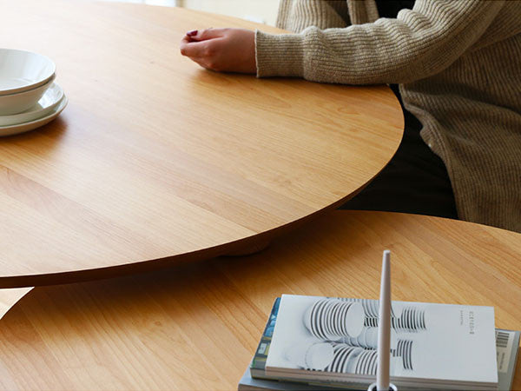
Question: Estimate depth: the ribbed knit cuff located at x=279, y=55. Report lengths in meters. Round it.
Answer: 1.65 m

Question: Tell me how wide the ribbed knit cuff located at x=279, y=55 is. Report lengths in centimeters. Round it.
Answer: 9 cm

